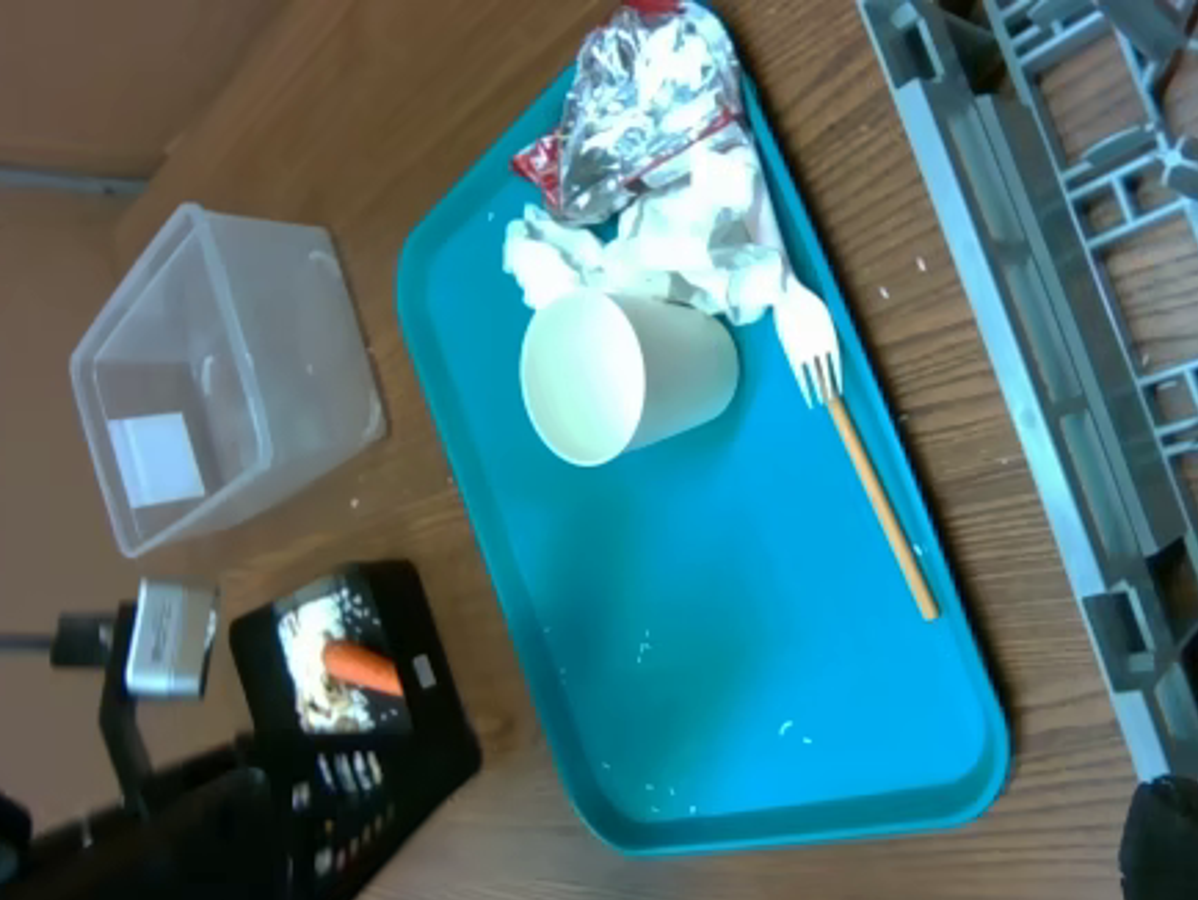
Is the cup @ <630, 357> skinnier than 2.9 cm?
no

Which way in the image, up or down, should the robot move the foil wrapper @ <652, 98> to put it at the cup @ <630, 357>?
down

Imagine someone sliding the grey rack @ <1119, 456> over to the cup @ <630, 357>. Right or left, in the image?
left

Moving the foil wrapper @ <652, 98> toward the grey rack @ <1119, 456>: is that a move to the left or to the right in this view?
right

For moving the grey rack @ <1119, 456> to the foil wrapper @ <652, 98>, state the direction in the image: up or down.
up

